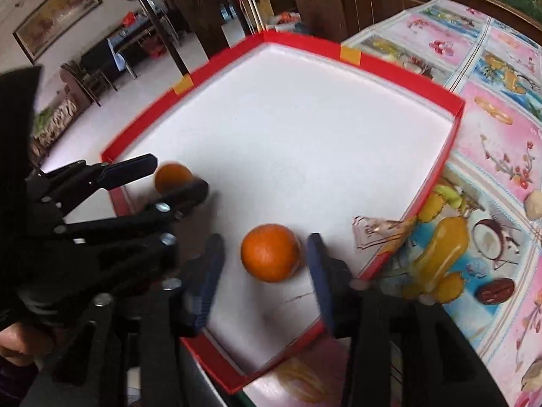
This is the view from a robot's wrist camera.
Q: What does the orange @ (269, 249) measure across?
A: roughly 3.2 cm
